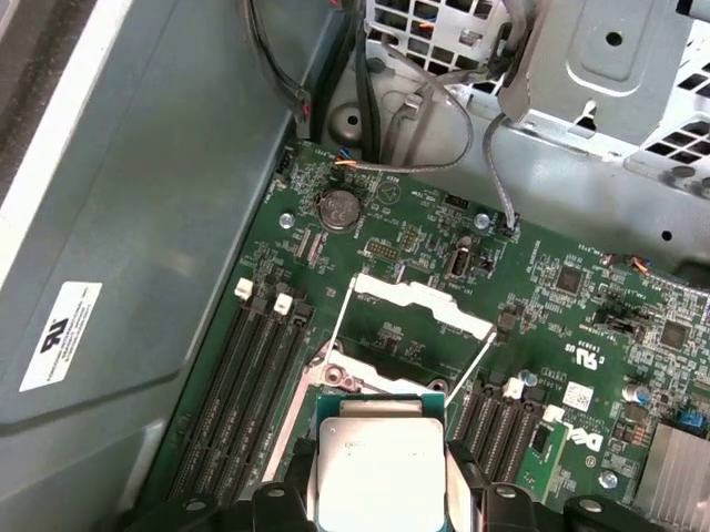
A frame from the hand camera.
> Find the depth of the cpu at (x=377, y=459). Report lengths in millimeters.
145 mm
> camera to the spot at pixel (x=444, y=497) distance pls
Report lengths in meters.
0.144 m
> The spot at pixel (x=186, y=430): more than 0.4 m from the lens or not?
no
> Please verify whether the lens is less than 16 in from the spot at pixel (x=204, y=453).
yes
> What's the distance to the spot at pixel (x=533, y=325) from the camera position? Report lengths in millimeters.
222 mm
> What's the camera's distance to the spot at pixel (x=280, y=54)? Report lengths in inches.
7.5 in
